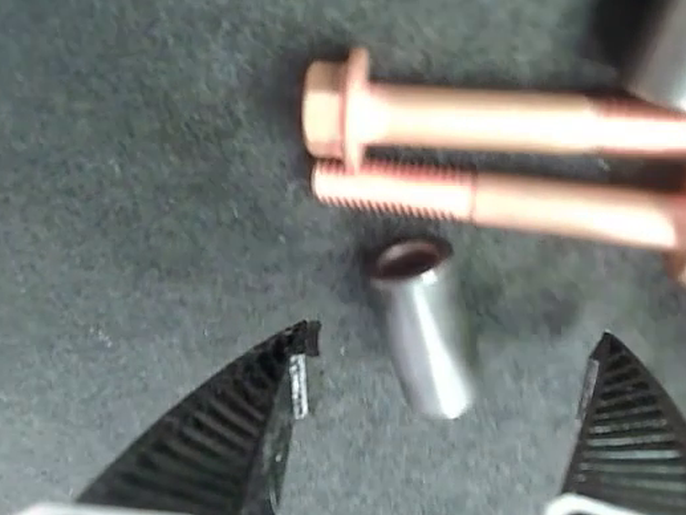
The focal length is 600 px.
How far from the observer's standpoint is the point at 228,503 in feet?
0.285

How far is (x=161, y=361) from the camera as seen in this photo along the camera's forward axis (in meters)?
0.161

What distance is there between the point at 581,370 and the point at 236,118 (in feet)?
0.342

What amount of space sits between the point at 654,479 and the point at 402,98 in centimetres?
7.8

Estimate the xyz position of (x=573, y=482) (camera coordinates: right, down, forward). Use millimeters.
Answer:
(35, 34, 93)

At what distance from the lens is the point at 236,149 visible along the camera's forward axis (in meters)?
0.129

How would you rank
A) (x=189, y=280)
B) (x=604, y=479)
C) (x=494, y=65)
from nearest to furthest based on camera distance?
(x=604, y=479) < (x=494, y=65) < (x=189, y=280)

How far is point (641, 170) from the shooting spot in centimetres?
12.6

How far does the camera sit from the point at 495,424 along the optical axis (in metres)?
0.165

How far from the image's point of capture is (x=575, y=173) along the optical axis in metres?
0.128

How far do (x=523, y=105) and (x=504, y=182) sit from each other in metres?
0.017

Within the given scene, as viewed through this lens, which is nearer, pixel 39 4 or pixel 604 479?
pixel 604 479

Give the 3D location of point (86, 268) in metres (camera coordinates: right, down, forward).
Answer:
(-0.062, 0.003, 0.147)

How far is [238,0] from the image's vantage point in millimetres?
115

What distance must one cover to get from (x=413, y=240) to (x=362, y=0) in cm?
5.2

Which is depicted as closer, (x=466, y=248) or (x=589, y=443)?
(x=589, y=443)

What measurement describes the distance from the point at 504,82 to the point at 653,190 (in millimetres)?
40

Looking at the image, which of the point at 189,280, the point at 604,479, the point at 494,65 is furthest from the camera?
the point at 189,280

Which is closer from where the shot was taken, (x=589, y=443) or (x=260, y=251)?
(x=589, y=443)

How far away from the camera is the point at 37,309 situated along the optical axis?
154 millimetres

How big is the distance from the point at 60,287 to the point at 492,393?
0.372 feet

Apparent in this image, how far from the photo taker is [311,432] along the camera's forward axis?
0.171 metres

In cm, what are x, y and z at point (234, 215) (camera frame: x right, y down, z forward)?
(-2.5, -1.0, 13.8)
